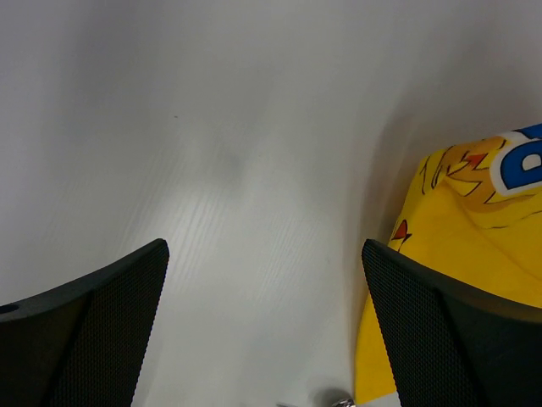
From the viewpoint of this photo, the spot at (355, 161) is 34.3 centimeters away.
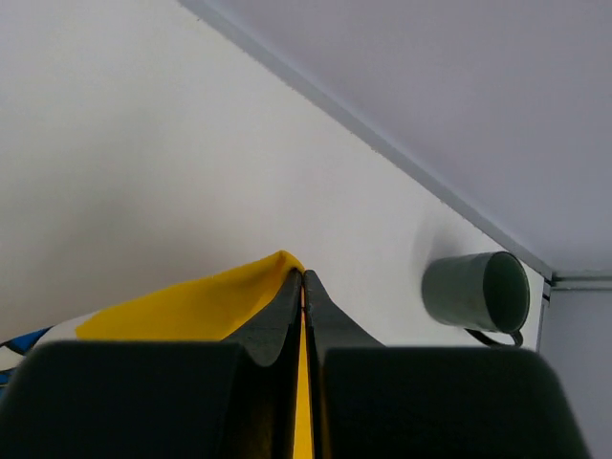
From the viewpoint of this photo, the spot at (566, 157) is 39.3 centimeters away.
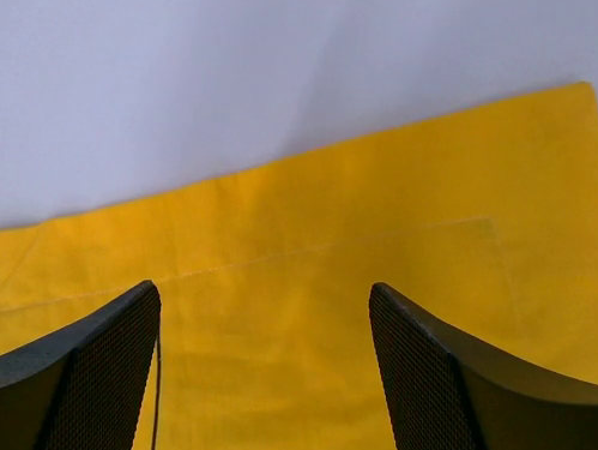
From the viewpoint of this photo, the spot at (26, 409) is 6.8 centimeters away.
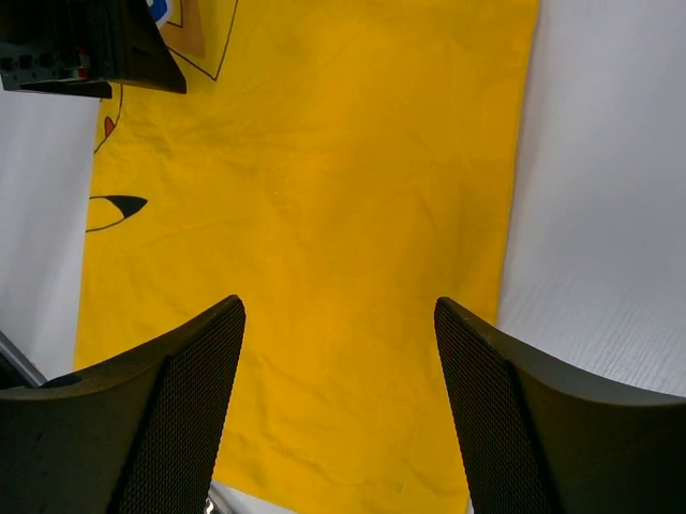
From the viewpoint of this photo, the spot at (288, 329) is 31.7 centimeters away.
